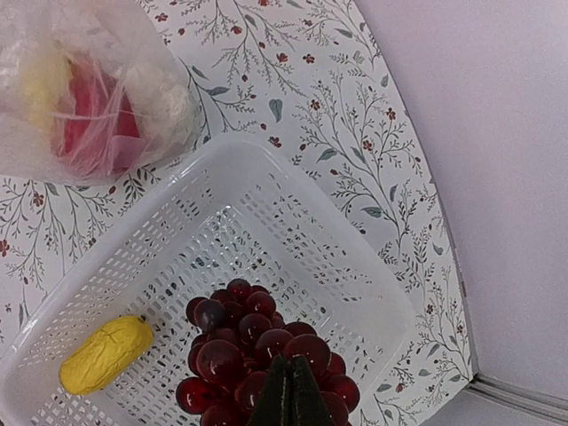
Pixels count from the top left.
Is the spot at pixel x=173, y=260 less than 0.7m away from where the picture was taken?
Yes.
At what distance from the camera does the spot at pixel x=493, y=172 appear? Use metres.
0.341
I want to know how far the spot at pixel x=160, y=14 is from the spot at pixel x=193, y=56. Use metres.
0.089
depth from camera for the spot at pixel x=160, y=14
Use metres.
0.324
Judging from the image, how far is the spot at pixel x=173, y=260 from the spot at pixel x=432, y=101? Use metres.
0.412
From where this photo was taken, how far away is the spot at pixel x=342, y=86? Use metres.
0.395
What distance separates the spot at pixel x=183, y=370 from the camera? Use metres.
0.289
